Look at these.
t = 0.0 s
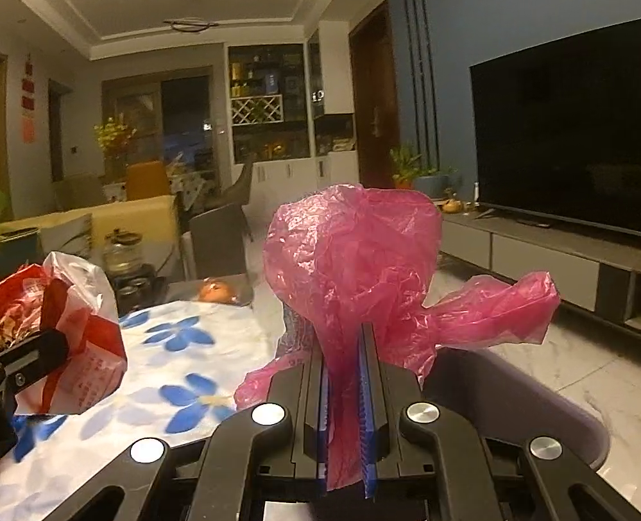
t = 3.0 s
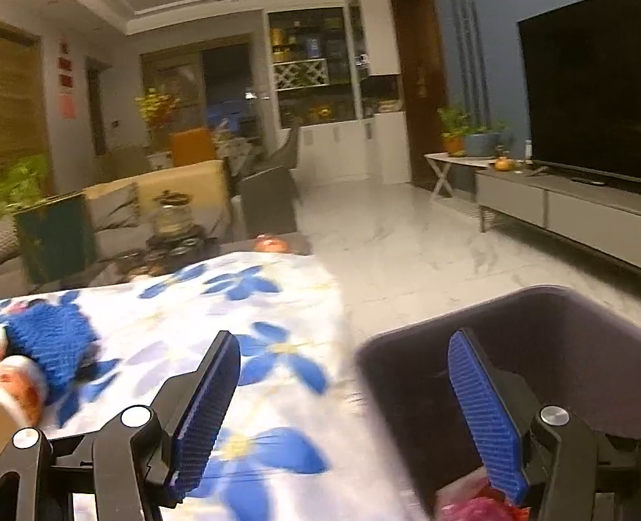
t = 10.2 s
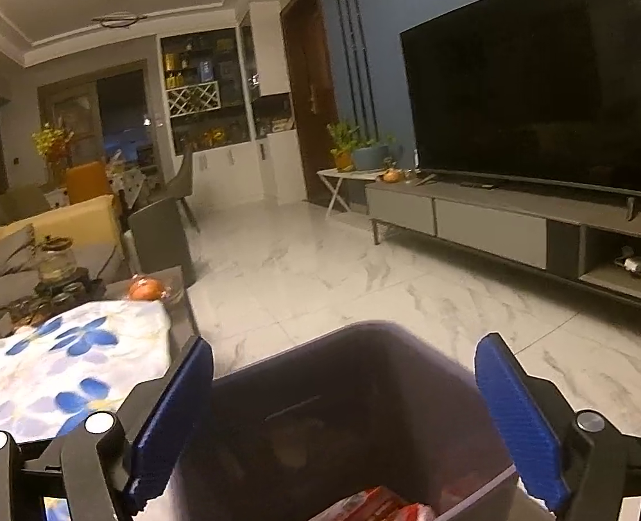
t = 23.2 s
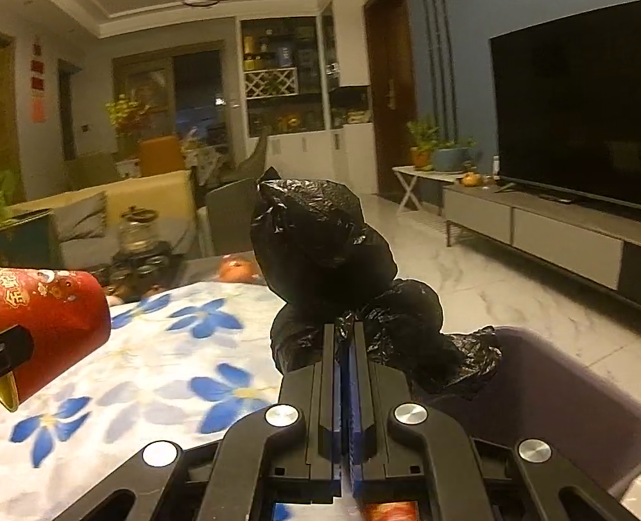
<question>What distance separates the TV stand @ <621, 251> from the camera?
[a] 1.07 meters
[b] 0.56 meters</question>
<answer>a</answer>
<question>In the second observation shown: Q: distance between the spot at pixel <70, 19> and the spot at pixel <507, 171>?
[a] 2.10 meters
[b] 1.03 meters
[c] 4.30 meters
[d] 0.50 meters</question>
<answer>c</answer>
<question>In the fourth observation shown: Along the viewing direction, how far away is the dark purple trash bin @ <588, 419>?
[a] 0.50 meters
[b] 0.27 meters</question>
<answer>b</answer>
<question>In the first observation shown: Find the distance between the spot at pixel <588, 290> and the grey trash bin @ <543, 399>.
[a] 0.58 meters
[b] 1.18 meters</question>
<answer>b</answer>
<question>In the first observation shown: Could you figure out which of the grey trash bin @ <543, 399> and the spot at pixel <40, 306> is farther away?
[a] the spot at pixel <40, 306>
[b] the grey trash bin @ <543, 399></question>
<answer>b</answer>
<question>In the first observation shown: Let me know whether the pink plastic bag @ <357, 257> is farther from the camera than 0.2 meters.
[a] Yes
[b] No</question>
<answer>b</answer>
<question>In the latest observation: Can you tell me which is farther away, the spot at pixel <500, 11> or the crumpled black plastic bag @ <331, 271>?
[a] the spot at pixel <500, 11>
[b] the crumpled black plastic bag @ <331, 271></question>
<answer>a</answer>
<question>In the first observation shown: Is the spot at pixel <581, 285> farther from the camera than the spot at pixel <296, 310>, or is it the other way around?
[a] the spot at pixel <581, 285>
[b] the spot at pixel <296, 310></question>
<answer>a</answer>
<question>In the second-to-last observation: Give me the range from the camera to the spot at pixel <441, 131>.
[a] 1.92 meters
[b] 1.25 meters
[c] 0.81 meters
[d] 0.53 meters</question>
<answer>a</answer>
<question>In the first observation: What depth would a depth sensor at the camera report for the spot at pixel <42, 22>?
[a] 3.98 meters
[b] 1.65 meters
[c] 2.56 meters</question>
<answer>c</answer>
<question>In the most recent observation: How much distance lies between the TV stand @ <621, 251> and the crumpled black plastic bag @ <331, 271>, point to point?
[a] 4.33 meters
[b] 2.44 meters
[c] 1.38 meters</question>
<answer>c</answer>
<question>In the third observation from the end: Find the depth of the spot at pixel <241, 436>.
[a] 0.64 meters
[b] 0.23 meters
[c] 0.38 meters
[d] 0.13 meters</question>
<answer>b</answer>
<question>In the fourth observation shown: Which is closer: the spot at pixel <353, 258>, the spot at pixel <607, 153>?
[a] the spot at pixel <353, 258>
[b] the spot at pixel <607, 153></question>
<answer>a</answer>
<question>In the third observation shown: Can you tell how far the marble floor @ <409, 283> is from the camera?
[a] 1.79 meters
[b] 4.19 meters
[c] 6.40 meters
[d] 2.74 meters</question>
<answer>a</answer>
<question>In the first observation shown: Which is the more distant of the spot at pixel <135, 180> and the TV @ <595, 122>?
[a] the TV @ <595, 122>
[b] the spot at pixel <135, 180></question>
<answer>b</answer>
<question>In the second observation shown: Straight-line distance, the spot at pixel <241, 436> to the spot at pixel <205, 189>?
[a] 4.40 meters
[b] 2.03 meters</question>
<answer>b</answer>
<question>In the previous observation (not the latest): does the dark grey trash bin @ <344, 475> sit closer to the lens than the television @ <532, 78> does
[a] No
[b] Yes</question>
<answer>b</answer>
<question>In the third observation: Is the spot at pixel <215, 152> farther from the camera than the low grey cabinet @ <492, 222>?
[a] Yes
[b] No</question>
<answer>a</answer>
